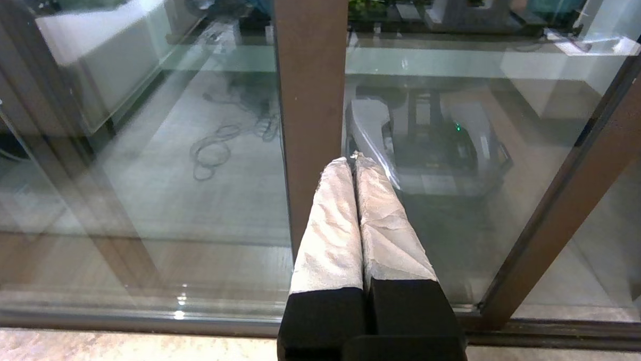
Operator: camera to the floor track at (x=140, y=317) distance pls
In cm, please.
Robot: 99.4
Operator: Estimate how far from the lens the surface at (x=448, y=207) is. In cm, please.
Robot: 66.2
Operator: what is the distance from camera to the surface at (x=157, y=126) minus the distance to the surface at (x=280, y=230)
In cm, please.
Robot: -16.6
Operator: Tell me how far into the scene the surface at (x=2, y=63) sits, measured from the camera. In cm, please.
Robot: 47.4
